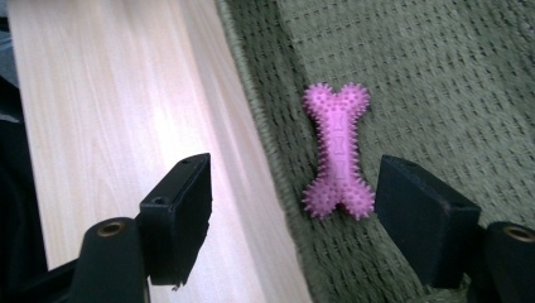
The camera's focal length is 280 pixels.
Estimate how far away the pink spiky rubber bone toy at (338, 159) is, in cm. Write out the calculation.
Real span ≈ 9.6 cm
Opposite edges: (338, 202), (340, 91)
Span in pixels = √((340 - 338)² + (202 - 91)²) = 111 px
Distance from the camera = focal length × real span / span in pixels = 280 × 9.6 / 111 = 24.2 cm
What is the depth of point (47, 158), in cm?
28.6
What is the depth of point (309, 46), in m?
0.282
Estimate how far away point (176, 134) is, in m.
0.279
